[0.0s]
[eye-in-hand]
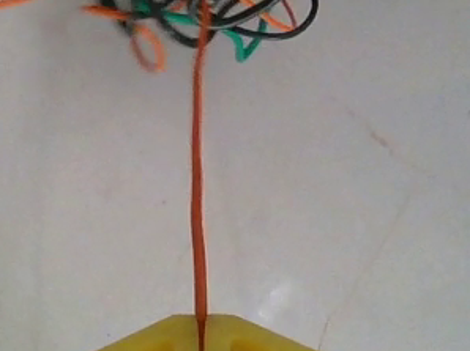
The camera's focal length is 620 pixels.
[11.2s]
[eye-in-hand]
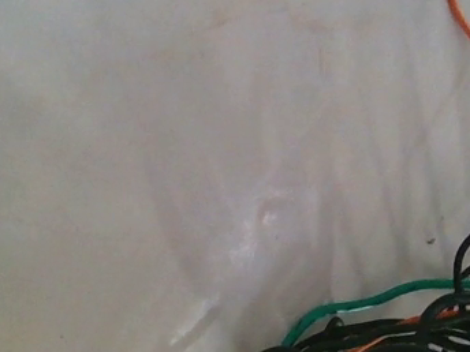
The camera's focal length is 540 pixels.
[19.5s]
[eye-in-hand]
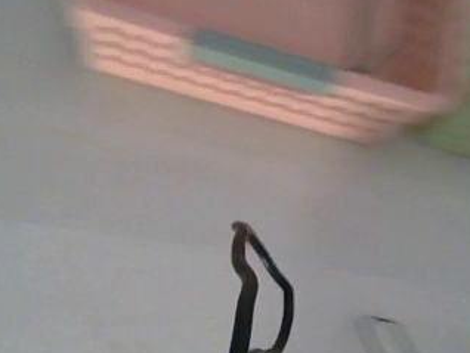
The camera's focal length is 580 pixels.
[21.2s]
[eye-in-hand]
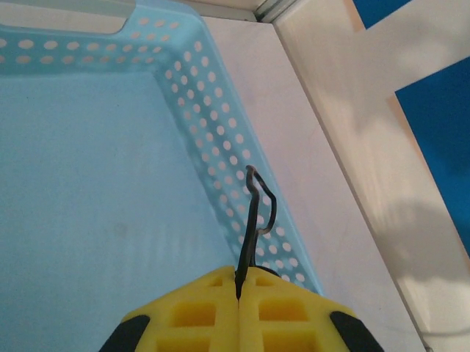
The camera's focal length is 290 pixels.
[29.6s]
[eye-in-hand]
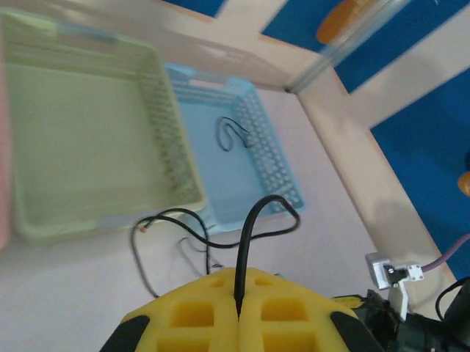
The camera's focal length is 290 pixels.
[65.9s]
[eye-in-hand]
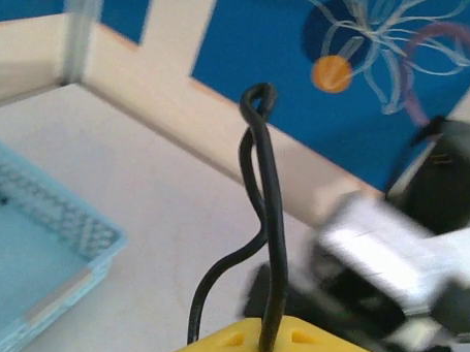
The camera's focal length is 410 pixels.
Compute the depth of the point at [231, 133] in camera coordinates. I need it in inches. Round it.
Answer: Around 30 inches
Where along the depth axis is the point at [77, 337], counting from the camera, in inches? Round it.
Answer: Around 18 inches
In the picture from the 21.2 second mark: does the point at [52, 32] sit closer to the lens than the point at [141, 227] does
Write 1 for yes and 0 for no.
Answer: 1
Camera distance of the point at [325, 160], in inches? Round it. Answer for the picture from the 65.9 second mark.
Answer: Around 28 inches
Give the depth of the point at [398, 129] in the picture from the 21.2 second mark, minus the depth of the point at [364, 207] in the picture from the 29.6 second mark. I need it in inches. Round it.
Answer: -12 inches
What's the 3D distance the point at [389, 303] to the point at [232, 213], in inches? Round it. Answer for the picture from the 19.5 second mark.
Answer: Around 4 inches
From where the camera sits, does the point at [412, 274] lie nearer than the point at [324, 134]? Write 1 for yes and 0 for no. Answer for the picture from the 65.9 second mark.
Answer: 1
